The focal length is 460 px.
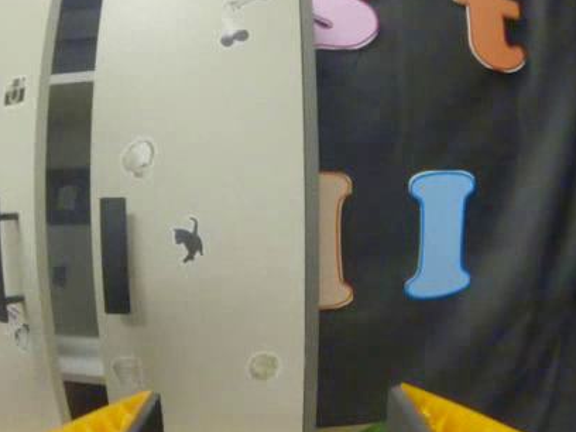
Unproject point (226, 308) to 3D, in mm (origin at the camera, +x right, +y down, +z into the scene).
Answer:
(-74, 128, 533)

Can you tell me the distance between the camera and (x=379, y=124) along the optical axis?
3.003 feet

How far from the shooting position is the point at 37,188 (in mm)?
451

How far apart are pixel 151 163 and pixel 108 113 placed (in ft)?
0.30

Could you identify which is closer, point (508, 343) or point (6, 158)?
point (6, 158)

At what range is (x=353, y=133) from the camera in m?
0.91

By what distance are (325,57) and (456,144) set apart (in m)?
0.36

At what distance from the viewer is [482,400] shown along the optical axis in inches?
38.96

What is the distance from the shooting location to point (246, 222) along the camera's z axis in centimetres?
53.4

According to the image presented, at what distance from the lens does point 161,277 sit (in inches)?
20.63

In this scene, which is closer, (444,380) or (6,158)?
(6,158)

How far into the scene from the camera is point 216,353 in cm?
53.3

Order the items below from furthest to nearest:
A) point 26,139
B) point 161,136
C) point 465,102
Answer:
point 465,102, point 161,136, point 26,139

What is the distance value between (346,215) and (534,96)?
0.59 m

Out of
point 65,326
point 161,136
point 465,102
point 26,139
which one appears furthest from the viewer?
point 465,102

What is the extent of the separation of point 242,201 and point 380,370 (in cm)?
65.4

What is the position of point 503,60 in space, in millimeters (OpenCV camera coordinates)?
(521, -421, 940)

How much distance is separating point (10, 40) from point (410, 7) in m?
0.83

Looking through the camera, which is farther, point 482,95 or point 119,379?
point 482,95

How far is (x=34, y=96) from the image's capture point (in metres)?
0.44

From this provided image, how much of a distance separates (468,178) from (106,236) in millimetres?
771

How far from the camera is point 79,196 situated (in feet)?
2.63

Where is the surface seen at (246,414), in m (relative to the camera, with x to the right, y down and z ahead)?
(-0.052, 0.296, 0.540)
